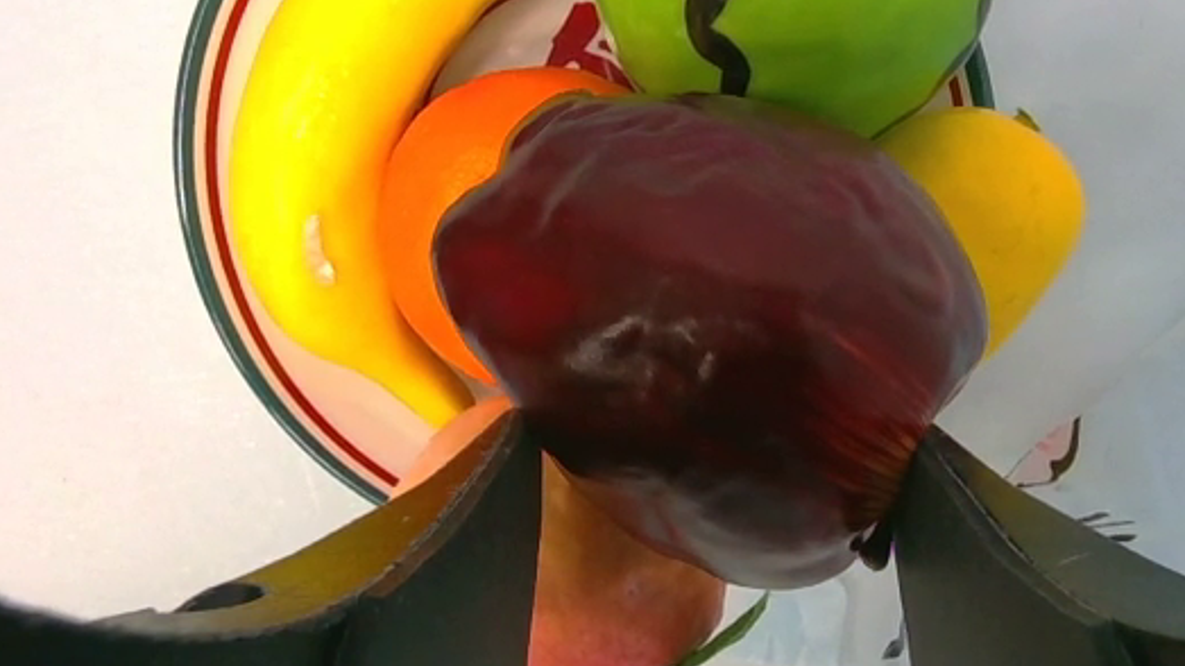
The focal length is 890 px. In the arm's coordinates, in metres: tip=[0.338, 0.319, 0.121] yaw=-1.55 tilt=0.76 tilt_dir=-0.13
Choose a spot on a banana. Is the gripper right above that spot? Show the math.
Banana: at (368, 23)
Where the gripper would land: (712, 420)
Offset right in the picture: about -0.065 m
Offset up in the picture: about 0.073 m
Picture right, in the arm's axes = (cos(yaw), sin(yaw)) = (cos(-1.55), sin(-1.55)) = (0.021, -1.000)
Picture up, in the arm's axes = (-sin(yaw), cos(yaw)) = (1.000, 0.021)
Move = offset right * picture right + offset up * picture up = -0.065 * (0.021, -1.000) + 0.073 * (1.000, 0.021) = (0.072, 0.067) m
Goal = tip + move = (0.338, 0.319) + (0.072, 0.067) = (0.410, 0.386) m
Length of the move = sqrt(0.072^2 + 0.067^2) = 0.098 m
Lined up (within 0.02 m)? 0.098 >= 0.02, so no
